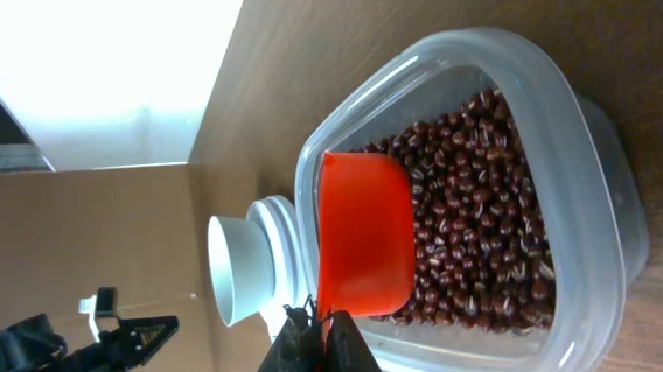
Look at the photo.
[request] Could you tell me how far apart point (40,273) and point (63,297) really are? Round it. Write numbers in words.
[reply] Nine centimetres.
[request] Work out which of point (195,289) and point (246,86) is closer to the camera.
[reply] Point (246,86).
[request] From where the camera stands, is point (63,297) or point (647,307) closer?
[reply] Point (647,307).
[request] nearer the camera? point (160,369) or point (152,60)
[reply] Point (152,60).
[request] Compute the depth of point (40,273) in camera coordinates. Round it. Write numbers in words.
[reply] Ninety-nine centimetres.
